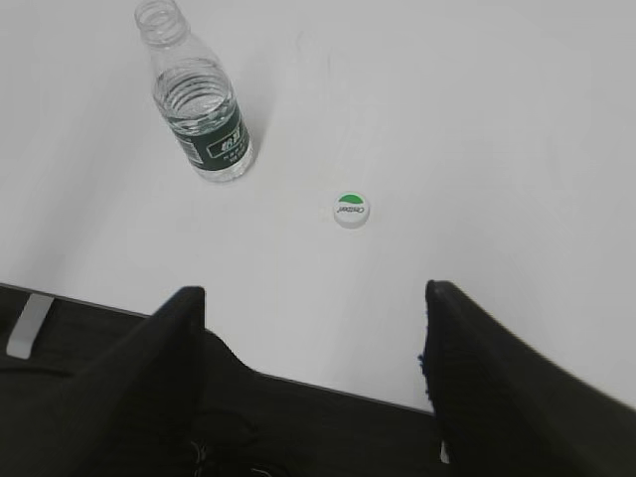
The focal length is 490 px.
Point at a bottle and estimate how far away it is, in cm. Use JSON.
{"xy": [193, 91], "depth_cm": 35.6}
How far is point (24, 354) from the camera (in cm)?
108.7
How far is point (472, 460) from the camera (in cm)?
9.1
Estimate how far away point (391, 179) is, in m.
0.45
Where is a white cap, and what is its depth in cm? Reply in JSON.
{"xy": [352, 209], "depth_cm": 42.1}
